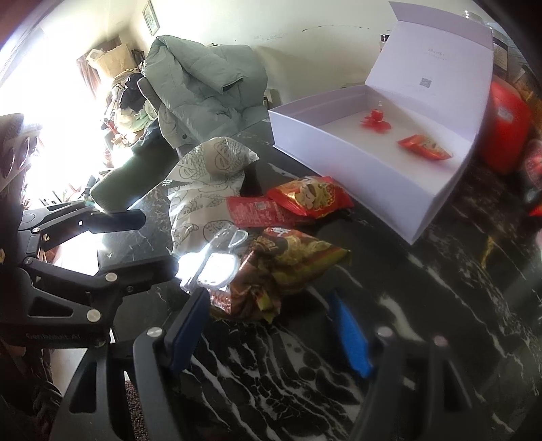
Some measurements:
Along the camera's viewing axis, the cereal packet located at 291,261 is 111 mm out.
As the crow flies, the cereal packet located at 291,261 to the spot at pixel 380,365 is 70 mm.
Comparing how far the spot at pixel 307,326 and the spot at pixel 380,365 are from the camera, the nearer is the spot at pixel 380,365.
